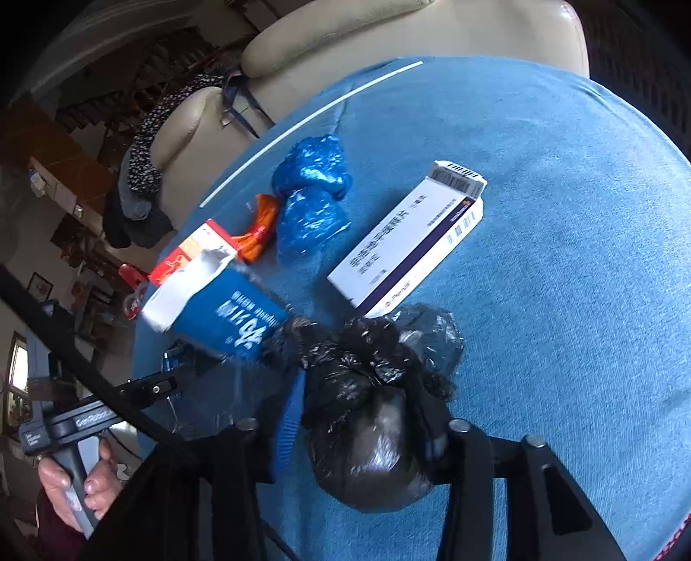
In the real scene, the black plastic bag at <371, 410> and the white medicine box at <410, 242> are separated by 0.100 m, point to point.
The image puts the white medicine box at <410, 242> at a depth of 0.151 m.
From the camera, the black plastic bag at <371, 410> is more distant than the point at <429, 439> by 0.021 m.
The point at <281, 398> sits 0.089 m from the camera.
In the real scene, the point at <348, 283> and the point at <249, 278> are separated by 0.058 m, point to point.
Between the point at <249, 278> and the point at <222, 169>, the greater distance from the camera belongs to the point at <222, 169>.
